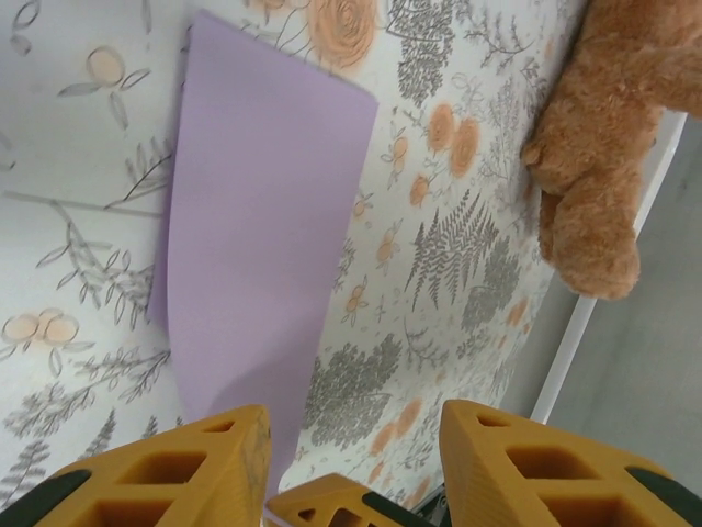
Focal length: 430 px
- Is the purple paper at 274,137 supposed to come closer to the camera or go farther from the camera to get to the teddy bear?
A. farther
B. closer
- A
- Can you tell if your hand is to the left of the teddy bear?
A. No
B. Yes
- B
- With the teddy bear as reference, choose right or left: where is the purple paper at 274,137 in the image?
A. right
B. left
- B
